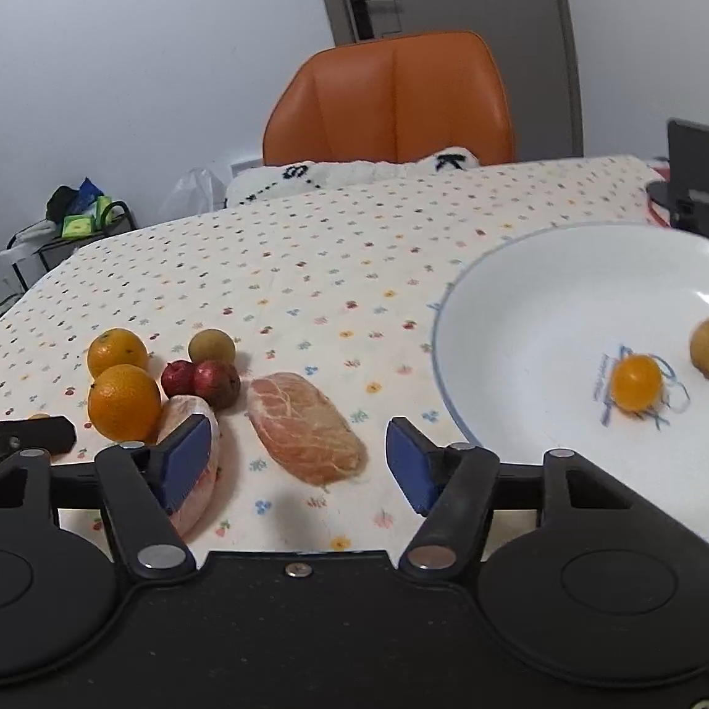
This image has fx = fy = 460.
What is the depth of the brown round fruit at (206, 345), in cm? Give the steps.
Real span ~ 2.6 cm
Edge pixels: (188, 345), (235, 346)
Span in the image = sqrt((235 - 188)**2 + (346 - 345)**2) = 47 px
Depth = focal length * real span / span in the image = 460 * 2.6 / 47 = 25.4 cm
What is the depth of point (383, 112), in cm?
75.9
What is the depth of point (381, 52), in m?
0.737
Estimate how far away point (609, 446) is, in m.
0.148
